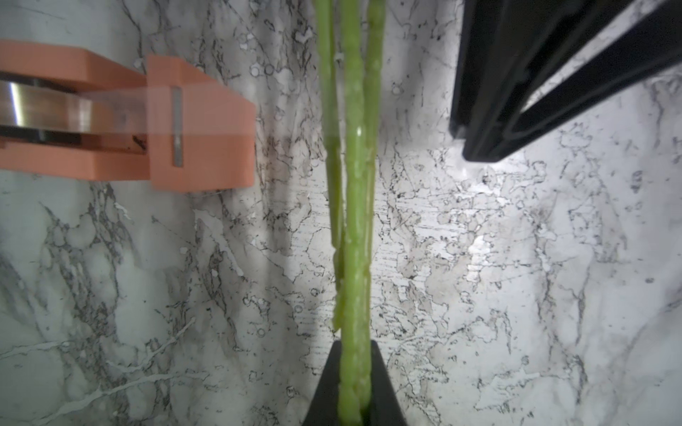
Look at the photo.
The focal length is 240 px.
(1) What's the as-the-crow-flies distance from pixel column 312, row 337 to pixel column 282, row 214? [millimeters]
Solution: 76 mm
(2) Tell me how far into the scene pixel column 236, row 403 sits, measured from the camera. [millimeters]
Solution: 164 mm
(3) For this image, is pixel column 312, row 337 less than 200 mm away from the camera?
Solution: yes
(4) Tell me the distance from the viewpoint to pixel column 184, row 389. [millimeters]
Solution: 165 mm
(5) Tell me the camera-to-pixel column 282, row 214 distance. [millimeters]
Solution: 142 mm
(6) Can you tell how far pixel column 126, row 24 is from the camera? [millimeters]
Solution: 130 mm
